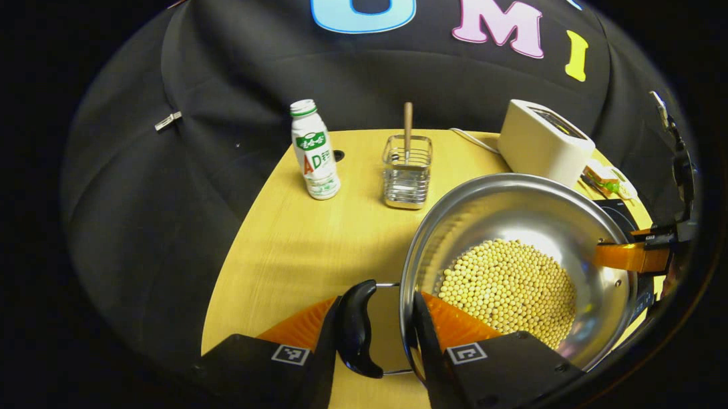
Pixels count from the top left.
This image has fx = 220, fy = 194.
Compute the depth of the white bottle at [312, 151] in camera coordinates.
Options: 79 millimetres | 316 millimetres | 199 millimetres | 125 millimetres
316 millimetres

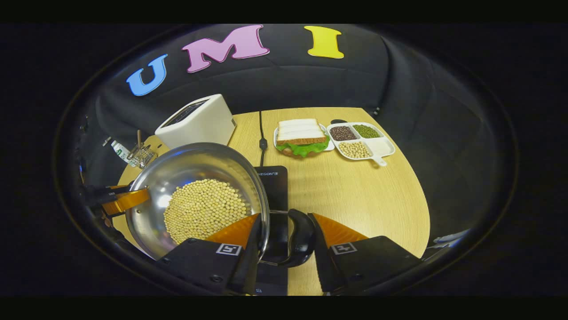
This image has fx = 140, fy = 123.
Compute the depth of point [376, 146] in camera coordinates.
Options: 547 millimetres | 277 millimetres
277 millimetres

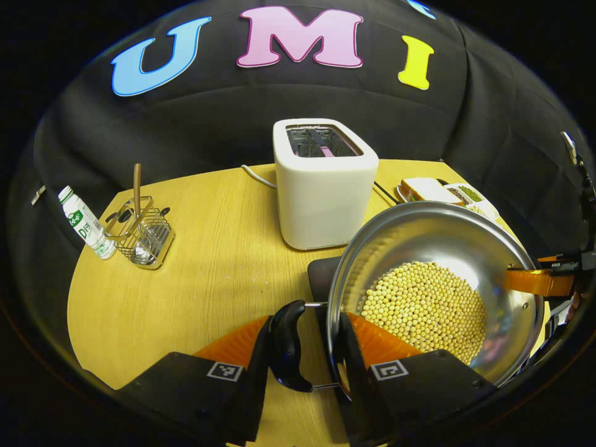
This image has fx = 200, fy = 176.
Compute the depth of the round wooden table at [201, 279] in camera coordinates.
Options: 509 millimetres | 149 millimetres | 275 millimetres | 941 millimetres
275 millimetres

